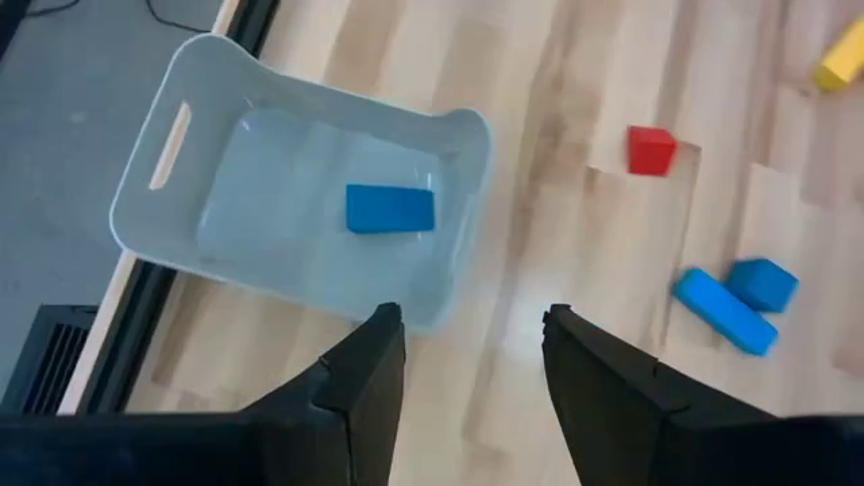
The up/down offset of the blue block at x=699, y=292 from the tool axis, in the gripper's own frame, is 8.5 cm down.
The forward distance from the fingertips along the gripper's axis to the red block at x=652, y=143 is 24.8 cm.
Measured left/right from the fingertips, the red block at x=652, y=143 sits 15.7 cm right.
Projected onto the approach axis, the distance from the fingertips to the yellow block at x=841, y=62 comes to 28.8 cm.
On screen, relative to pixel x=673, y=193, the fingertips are lower.
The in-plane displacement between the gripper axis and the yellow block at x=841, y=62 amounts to 31.9 cm right and 7.6 cm up.
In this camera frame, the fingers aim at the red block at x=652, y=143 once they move up.
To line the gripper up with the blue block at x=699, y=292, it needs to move 18.3 cm right.
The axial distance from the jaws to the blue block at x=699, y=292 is 19.3 cm.
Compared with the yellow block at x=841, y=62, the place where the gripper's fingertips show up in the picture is lower.
